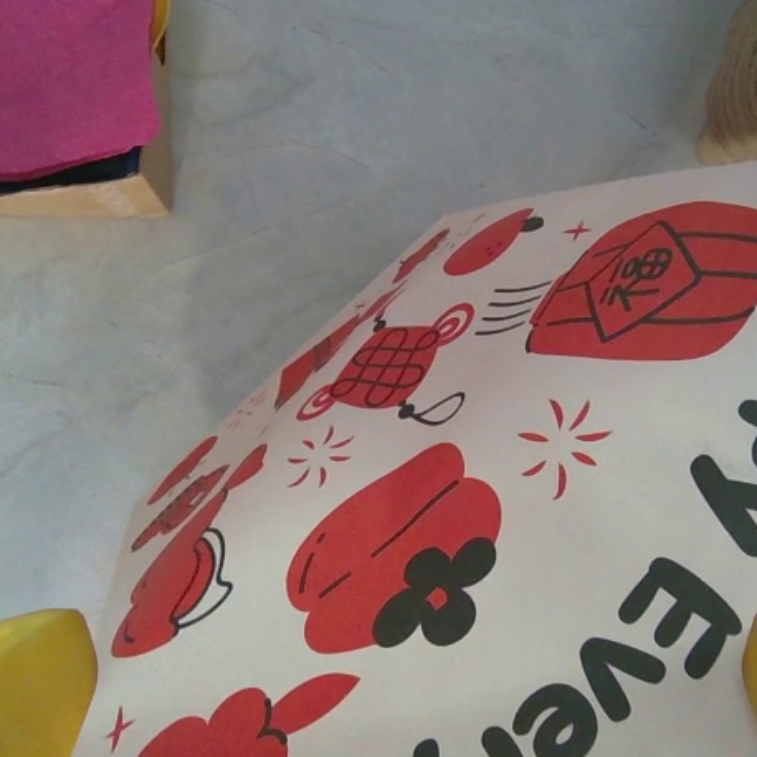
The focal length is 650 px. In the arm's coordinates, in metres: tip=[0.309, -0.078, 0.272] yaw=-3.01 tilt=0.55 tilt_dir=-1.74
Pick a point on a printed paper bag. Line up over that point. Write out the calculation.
Printed paper bag: pixel (473, 554)
Spot straight below the gripper: (379, 578)
Error right in the picture ≈ 0.018 m
Error up in the picture ≈ 0.006 m
Picture right, in the arm's axes = (cos(yaw), sin(yaw)) = (cos(-3.01), sin(-3.01)) = (-0.991, -0.131)
Picture up, in the arm's axes = (-sin(yaw), cos(yaw)) = (0.131, -0.991)
Move = error right × picture right + error up × picture up = 0.018 × (-0.991, -0.131) + 0.006 × (0.131, -0.991) = (-0.017, -0.008) m
New position = tip + move = (0.309, -0.078) + (-0.017, -0.008) = (0.292, -0.086) m
Length of the move = √((-0.017)² + (-0.008)²) = 0.019 m
Lined up already (within 0.02 m)? 0.019 < 0.02, so yes
